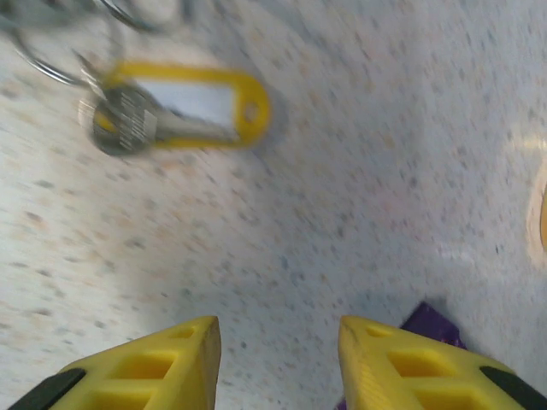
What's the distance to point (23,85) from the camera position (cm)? 7.5
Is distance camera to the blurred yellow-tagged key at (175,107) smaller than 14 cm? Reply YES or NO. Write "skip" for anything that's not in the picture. YES
